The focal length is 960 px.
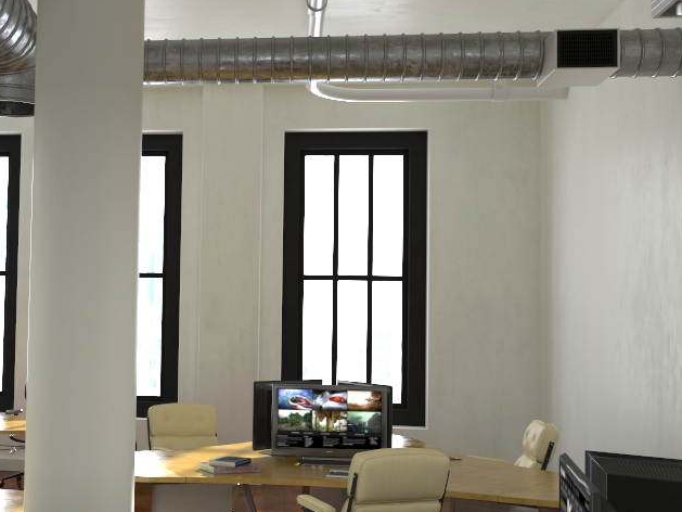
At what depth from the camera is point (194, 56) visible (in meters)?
6.84

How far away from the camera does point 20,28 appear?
5.67 metres

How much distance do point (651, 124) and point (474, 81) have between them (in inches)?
134

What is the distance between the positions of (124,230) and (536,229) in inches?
292

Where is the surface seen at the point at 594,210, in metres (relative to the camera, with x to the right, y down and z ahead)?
(2.20, -0.39, 9.19)

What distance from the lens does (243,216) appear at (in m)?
10.7

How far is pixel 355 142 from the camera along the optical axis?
36.8ft

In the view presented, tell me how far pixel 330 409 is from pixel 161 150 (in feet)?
17.4

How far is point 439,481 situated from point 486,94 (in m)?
5.36

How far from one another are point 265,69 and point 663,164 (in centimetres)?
300

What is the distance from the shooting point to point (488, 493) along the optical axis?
19.4 feet

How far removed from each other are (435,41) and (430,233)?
4.24 metres

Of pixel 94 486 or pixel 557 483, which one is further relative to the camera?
pixel 557 483

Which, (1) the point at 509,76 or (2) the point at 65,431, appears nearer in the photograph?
(2) the point at 65,431

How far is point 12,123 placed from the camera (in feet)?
35.5

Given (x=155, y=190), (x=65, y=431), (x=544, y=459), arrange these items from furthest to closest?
(x=155, y=190) → (x=544, y=459) → (x=65, y=431)

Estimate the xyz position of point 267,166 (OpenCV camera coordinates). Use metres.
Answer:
(-0.84, -1.01, 10.96)

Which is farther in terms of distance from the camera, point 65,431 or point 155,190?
point 155,190

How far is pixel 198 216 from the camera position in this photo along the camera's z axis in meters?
10.9

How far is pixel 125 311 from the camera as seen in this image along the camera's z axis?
4313 millimetres

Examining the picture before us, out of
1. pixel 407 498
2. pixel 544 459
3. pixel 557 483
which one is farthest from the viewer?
pixel 544 459

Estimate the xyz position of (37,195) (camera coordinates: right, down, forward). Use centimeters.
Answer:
(-139, -28, 430)

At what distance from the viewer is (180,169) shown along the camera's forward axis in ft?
36.4
